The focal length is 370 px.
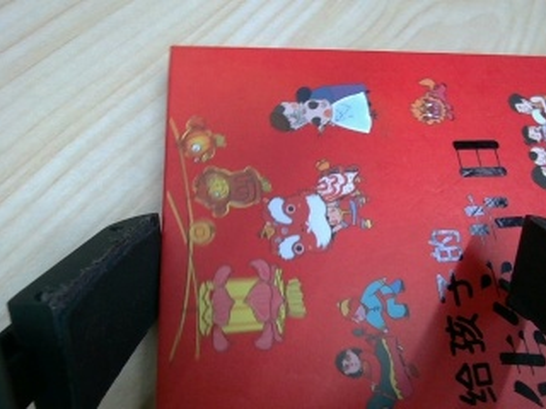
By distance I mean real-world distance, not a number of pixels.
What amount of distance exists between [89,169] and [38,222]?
0.019 meters

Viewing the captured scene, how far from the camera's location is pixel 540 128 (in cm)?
10.3

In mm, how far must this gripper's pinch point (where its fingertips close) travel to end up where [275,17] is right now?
80

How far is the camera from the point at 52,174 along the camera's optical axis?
109 mm

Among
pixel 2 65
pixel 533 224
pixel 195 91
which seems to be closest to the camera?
pixel 533 224

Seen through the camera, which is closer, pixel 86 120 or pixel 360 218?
pixel 360 218

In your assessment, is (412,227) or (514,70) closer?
(412,227)

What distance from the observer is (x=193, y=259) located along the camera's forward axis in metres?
0.085

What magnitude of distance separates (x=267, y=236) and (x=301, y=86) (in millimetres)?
44

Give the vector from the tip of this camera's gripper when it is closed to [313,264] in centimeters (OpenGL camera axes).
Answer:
(-1.0, -0.7, 2.6)

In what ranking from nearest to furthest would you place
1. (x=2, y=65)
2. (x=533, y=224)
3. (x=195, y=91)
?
(x=533, y=224) → (x=195, y=91) → (x=2, y=65)

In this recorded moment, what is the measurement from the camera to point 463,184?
95 millimetres

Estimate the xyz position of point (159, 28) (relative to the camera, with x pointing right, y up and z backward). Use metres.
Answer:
(-0.038, 0.060, -0.129)

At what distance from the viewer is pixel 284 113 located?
99 mm

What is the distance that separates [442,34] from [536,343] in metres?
0.111

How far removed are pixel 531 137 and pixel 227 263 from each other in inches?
3.65

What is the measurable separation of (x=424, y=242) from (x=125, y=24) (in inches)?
4.67

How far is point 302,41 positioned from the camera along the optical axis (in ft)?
0.428

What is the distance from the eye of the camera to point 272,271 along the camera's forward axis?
8.5cm

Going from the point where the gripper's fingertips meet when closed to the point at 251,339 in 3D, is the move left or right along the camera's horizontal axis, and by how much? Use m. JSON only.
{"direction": "left", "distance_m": 0.024}

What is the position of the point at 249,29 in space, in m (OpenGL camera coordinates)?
(-0.008, 0.061, -0.131)

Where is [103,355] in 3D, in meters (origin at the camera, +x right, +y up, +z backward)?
(-0.029, -0.026, -0.066)

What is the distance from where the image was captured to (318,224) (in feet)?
0.292

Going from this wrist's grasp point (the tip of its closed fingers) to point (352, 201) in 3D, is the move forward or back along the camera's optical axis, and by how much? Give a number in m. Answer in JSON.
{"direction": "back", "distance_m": 0.021}

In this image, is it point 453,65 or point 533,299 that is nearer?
point 533,299

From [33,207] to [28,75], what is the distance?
44mm

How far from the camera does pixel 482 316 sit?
3.28 inches
